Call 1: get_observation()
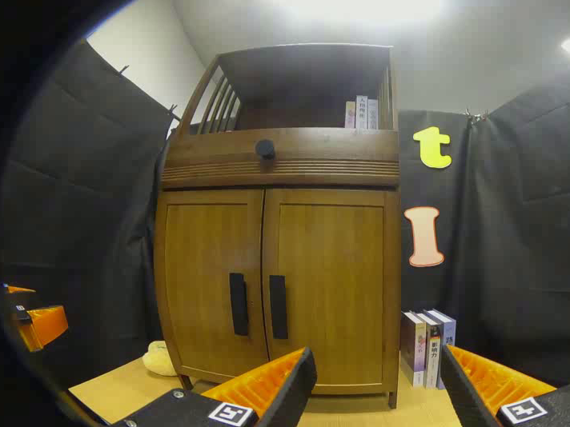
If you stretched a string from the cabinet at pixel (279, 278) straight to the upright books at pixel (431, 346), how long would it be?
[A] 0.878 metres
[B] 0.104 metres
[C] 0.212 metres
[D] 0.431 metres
D
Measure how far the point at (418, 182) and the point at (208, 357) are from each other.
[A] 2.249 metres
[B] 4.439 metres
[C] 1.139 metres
C
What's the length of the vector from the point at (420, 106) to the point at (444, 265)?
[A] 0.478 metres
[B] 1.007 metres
B
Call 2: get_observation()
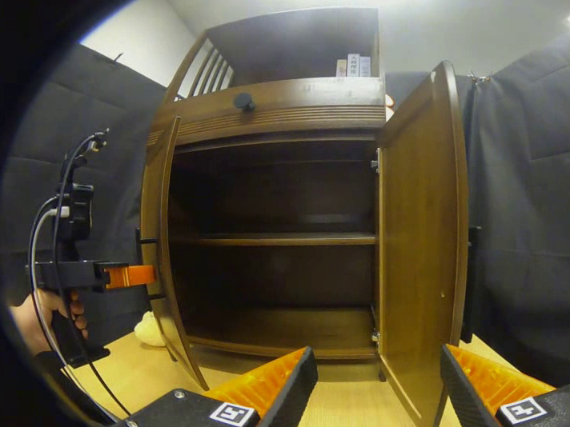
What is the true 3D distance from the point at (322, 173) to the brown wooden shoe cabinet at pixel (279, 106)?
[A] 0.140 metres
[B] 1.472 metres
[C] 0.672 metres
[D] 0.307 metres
D
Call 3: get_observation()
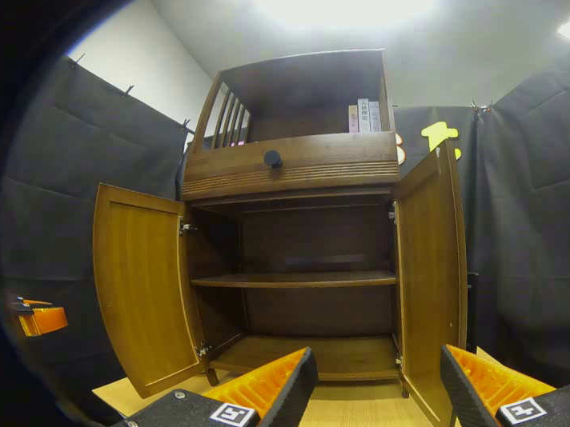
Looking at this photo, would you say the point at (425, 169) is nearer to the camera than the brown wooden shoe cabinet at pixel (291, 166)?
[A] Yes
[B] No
A
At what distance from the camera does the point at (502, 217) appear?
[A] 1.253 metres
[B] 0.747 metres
B
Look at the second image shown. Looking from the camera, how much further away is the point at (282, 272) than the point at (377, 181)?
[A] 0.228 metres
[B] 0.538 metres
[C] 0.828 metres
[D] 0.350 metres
D
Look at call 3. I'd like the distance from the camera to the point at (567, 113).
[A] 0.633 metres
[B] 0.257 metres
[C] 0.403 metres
C
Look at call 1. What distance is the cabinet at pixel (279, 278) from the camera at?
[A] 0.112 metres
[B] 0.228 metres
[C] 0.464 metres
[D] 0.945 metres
C
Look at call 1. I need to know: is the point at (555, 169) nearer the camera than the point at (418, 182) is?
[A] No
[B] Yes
B
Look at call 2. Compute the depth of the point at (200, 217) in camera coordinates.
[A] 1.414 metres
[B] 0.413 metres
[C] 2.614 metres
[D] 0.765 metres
D
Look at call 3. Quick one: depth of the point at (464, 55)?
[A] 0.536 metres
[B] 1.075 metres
B
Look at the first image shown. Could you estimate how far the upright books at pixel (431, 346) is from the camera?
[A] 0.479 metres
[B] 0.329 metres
A
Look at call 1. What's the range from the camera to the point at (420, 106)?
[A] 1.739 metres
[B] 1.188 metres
B
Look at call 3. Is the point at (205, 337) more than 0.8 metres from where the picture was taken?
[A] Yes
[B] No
B
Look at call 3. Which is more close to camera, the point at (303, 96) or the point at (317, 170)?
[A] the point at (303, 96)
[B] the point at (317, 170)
B
